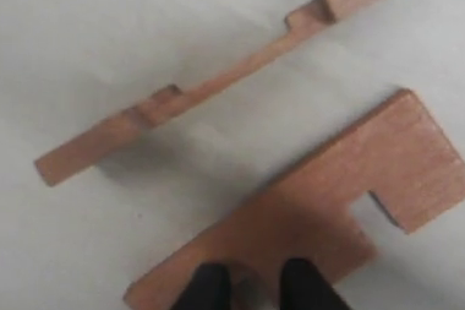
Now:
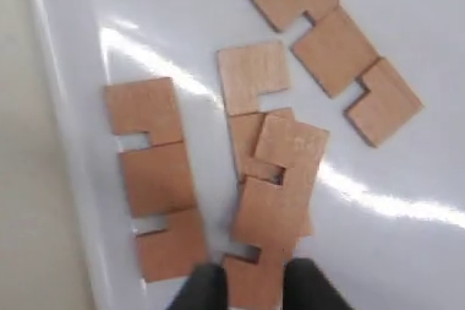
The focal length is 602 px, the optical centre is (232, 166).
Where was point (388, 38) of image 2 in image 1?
out of view
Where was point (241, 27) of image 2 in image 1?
out of view
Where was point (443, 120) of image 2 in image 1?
out of view
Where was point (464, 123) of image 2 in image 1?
out of view
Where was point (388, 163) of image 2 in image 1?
out of view
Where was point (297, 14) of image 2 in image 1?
out of view
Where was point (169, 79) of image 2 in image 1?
out of view
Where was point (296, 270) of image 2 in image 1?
on the gripper
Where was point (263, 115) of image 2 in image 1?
out of view
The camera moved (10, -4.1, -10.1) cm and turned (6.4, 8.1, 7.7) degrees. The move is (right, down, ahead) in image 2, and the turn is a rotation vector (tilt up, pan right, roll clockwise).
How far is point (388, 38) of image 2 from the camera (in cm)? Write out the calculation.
Same point in image 1: out of view, so can't triangulate
Estimated depth ≈ 23.6 cm
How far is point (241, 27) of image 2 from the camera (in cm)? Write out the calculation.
Same point in image 1: out of view, so can't triangulate
Estimated depth ≈ 22.9 cm
